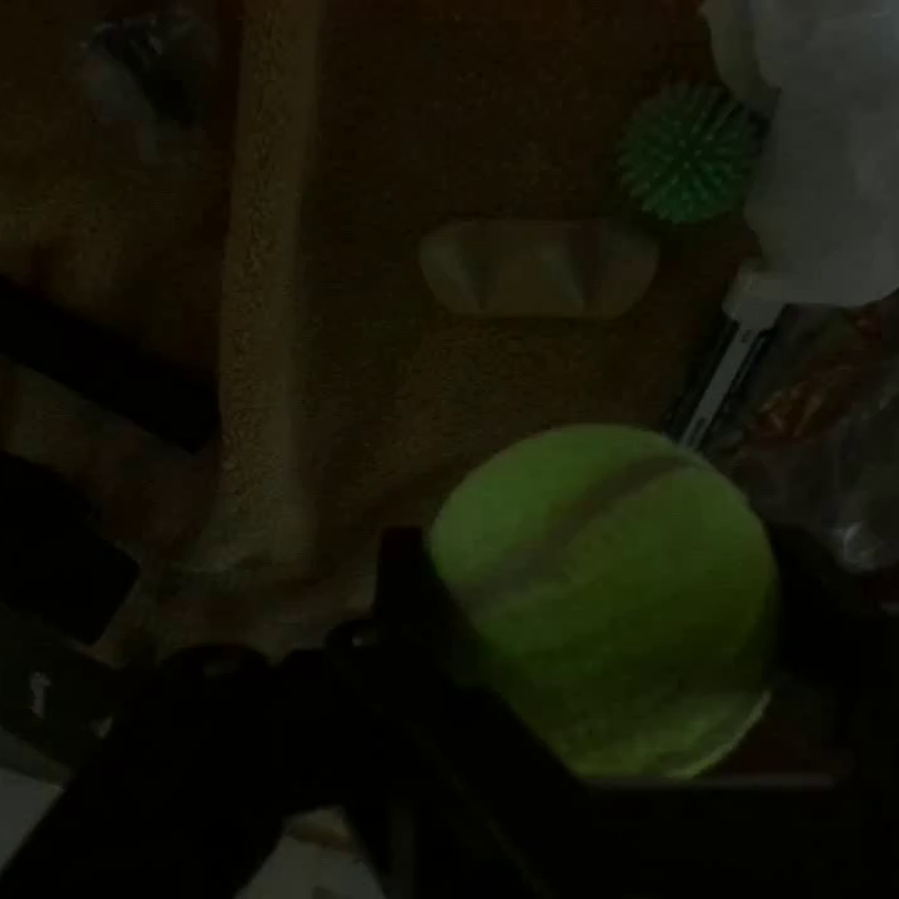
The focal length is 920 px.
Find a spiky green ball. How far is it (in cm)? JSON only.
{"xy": [692, 154], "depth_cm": 25.4}
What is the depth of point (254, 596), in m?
0.40
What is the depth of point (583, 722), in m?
0.13
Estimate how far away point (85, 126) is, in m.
0.31
